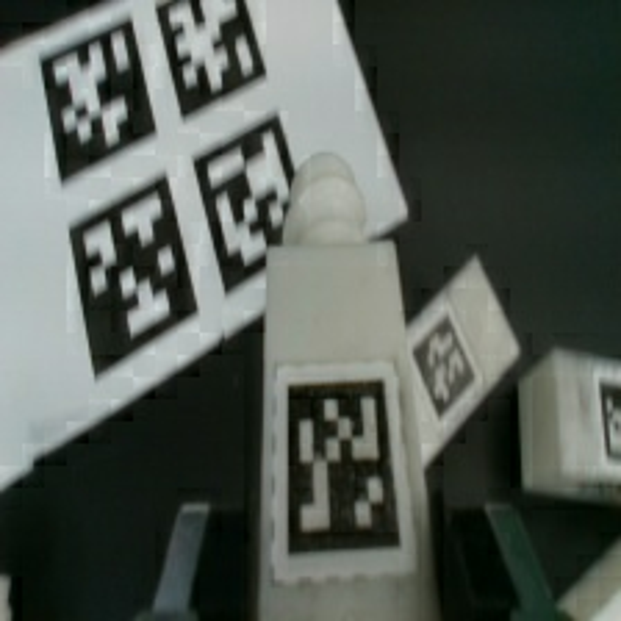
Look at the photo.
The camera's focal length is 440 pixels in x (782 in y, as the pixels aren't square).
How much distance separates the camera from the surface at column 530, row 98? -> Approximately 25.8 cm
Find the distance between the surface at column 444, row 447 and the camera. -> Approximately 20.7 cm
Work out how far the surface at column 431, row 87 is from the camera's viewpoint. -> Approximately 25.3 cm
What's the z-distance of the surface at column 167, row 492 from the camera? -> Approximately 19.1 cm
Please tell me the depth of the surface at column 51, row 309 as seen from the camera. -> Approximately 20.2 cm
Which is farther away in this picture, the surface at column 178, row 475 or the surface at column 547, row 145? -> The surface at column 547, row 145
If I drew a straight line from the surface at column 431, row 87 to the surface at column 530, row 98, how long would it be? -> Approximately 6.0 cm
